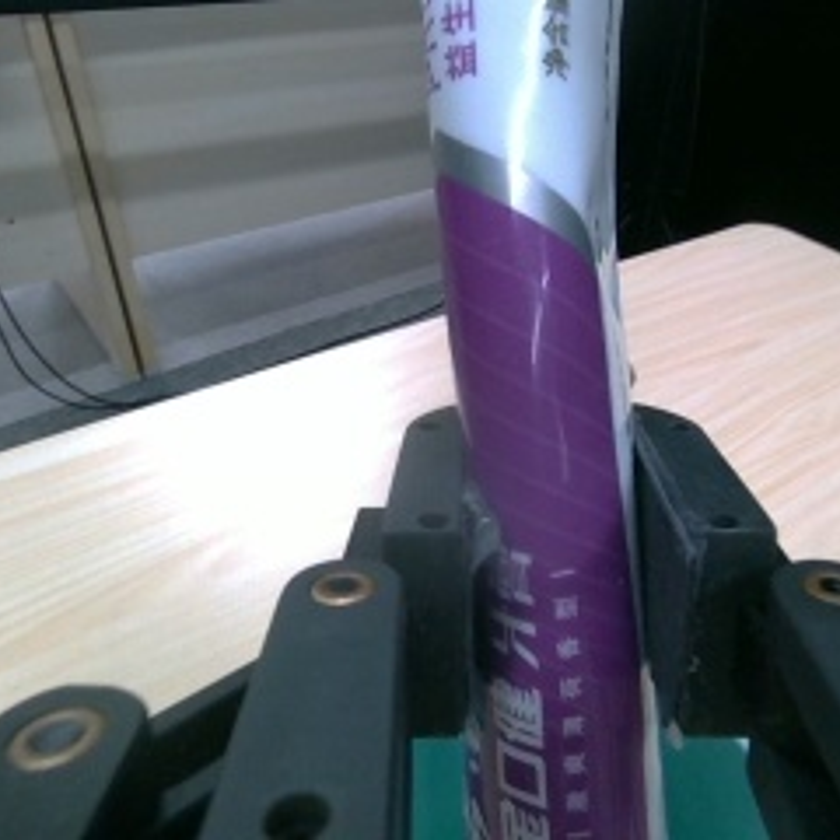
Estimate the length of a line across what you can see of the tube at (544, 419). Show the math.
Real size: about 1.9 cm
Opposite edges: (463, 424), (627, 415)
Size in the image = sqrt((627 - 463)^2 + (424 - 415)^2) = 164 px
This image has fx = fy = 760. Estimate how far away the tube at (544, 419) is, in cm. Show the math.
Depth = focal length * real size / size in the image = 760 * 1.9 / 164 = 8.8 cm
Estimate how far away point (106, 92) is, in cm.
116.9
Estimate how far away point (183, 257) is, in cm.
170.9
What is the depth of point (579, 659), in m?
0.09
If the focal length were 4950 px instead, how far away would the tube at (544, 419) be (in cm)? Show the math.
Depth = focal length * real size / size in the image = 4950 * 1.9 / 164 = 57.3 cm
